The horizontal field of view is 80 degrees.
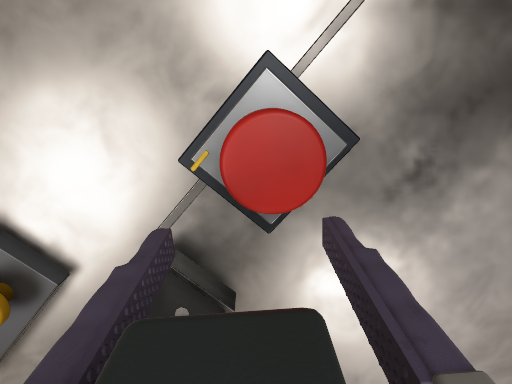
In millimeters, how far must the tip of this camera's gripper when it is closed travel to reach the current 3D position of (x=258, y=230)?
161

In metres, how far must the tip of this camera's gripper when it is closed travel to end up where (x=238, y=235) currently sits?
0.163

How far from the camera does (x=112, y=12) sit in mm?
264

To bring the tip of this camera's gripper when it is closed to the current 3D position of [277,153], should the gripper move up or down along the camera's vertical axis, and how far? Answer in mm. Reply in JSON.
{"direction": "up", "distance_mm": 48}

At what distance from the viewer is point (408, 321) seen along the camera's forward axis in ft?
0.283

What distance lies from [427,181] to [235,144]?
228mm

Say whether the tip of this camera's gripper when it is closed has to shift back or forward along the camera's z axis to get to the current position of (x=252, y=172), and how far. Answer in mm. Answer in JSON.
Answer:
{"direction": "forward", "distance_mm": 25}

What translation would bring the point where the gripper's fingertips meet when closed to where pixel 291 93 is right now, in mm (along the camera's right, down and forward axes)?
(30, -96, 57)

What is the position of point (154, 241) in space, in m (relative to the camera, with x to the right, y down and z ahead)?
(-0.049, 0.024, 0.148)

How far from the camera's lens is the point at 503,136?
0.301m

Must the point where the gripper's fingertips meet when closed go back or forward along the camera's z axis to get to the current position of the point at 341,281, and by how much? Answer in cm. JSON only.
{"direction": "back", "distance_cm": 3.6}

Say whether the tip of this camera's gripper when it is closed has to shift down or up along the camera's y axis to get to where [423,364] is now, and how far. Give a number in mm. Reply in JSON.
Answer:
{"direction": "down", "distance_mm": 17}

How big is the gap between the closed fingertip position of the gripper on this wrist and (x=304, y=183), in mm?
54

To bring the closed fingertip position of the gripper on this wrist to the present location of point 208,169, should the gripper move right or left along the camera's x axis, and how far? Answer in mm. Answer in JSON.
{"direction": "left", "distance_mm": 33}

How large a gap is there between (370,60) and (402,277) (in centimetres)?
23.5

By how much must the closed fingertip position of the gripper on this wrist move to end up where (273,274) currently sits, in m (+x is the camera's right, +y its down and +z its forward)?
(0.024, 0.068, 0.176)

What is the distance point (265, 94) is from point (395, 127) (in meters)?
0.148

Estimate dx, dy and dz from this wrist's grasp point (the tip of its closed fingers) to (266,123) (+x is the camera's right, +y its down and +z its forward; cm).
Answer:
(1.1, -6.5, 1.6)

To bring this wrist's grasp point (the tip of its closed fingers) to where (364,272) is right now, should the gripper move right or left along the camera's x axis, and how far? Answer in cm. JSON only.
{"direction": "right", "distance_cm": 4.4}

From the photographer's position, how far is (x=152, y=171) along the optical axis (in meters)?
0.306
